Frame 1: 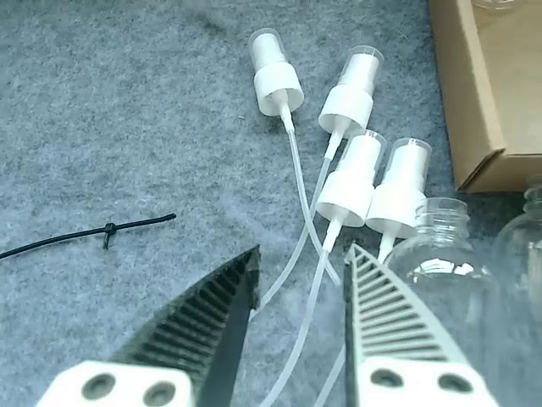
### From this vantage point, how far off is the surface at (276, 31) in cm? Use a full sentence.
The distance between the lens and the surface at (276, 31) is 21.8cm.

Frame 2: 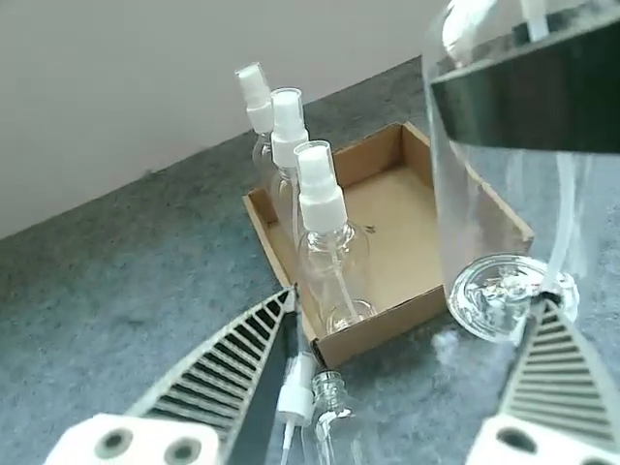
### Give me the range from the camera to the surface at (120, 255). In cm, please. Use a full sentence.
The distance between the lens and the surface at (120, 255) is 39.8cm.

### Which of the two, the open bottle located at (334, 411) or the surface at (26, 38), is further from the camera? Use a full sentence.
Checking the open bottle located at (334, 411) against the surface at (26, 38), the farther from the camera turns out to be the surface at (26, 38).

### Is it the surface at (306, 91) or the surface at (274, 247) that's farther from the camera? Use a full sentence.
Of the surface at (306, 91) and the surface at (274, 247), the one sitting further away is the surface at (306, 91).

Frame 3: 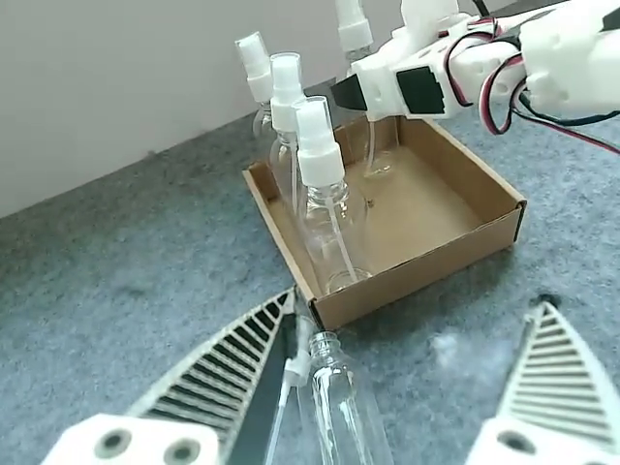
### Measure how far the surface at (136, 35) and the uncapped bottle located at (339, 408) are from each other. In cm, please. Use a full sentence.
The surface at (136, 35) and the uncapped bottle located at (339, 408) sit about 37.4cm from each other.

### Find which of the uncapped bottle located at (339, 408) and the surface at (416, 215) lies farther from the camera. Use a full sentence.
Of the uncapped bottle located at (339, 408) and the surface at (416, 215), the camera is farther from the surface at (416, 215).

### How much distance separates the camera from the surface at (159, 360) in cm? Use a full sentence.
The range from the camera to the surface at (159, 360) is 30.6cm.

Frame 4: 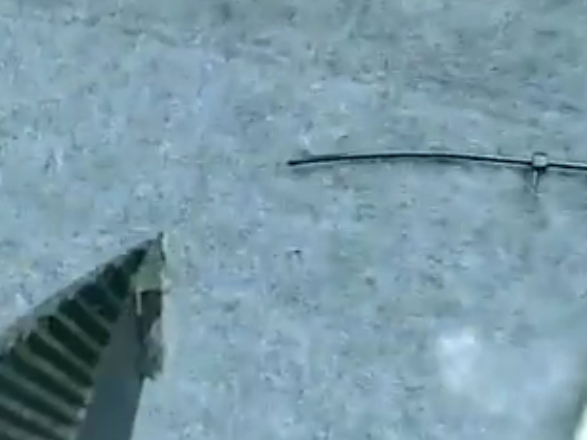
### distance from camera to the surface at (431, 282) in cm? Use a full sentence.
The z-distance from the camera to the surface at (431, 282) is 26.7cm.

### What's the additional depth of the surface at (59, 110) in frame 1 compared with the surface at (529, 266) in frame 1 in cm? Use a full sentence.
Depth-wise, the surface at (59, 110) in frame 1 exceeds the surface at (529, 266) in frame 1 by 6.3cm.

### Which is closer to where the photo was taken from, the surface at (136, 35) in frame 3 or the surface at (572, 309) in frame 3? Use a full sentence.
Between the surface at (136, 35) in frame 3 and the surface at (572, 309) in frame 3, the lens is nearest to the surface at (572, 309) in frame 3.

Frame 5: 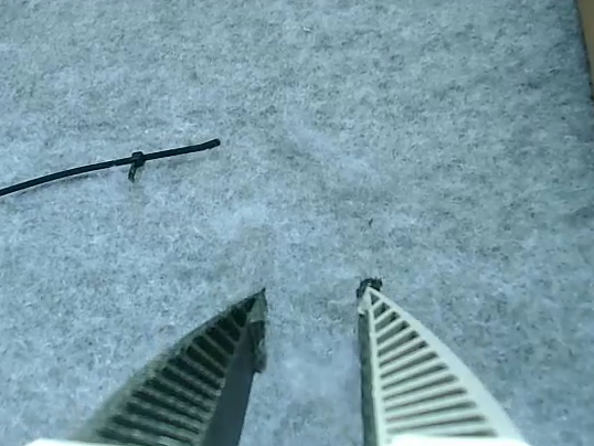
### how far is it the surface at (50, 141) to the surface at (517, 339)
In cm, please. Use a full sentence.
The straight-line distance between the surface at (50, 141) and the surface at (517, 339) is 19.5cm.

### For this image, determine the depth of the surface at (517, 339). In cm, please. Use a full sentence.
The distance between the lens and the surface at (517, 339) is 15.0cm.

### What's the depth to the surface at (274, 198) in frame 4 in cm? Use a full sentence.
The surface at (274, 198) in frame 4 appears at a camera distance of 28.1cm.

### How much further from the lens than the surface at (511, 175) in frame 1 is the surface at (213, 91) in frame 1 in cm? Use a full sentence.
Compared with the surface at (511, 175) in frame 1, the surface at (213, 91) in frame 1 is farther from the lens by 6.1cm.

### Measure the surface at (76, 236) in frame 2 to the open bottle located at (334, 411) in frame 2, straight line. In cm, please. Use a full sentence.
The distance separating the surface at (76, 236) in frame 2 and the open bottle located at (334, 411) in frame 2 is roughly 31.1cm.

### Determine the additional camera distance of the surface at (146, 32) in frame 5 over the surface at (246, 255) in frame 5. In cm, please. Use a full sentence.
The camera's distance to the surface at (146, 32) in frame 5 is greater than its distance to the surface at (246, 255) in frame 5 by 5.1cm.

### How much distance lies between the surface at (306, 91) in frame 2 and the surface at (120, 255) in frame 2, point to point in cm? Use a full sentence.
The direct distance between the surface at (306, 91) in frame 2 and the surface at (120, 255) in frame 2 works out to 26.2cm.

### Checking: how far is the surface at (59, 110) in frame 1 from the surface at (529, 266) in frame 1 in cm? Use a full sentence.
The distance separating the surface at (59, 110) in frame 1 and the surface at (529, 266) in frame 1 is roughly 25.2cm.

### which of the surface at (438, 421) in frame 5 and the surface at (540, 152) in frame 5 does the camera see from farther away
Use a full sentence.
Between the surface at (438, 421) in frame 5 and the surface at (540, 152) in frame 5, the more distant from the lens is the surface at (540, 152) in frame 5.

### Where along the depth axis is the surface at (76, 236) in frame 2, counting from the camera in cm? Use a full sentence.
The estimated depth of the surface at (76, 236) in frame 2 from the camera is 42.9cm.

